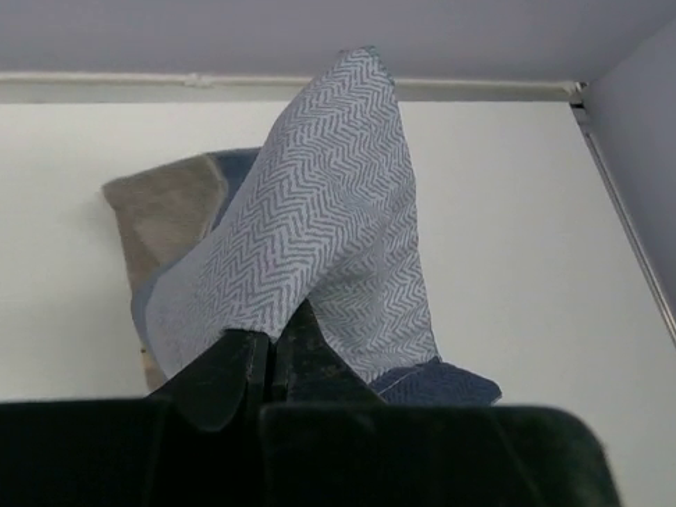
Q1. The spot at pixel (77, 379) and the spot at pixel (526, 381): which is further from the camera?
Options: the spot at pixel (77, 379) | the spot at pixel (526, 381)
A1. the spot at pixel (526, 381)

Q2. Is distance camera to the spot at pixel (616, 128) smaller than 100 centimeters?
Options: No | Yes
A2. Yes

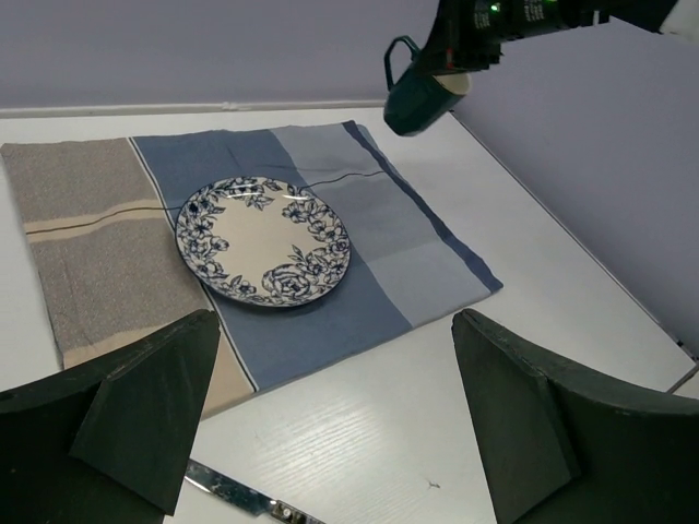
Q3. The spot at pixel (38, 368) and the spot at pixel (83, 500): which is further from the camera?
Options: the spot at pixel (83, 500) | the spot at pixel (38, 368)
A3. the spot at pixel (38, 368)

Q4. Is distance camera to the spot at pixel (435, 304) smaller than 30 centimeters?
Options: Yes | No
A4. No

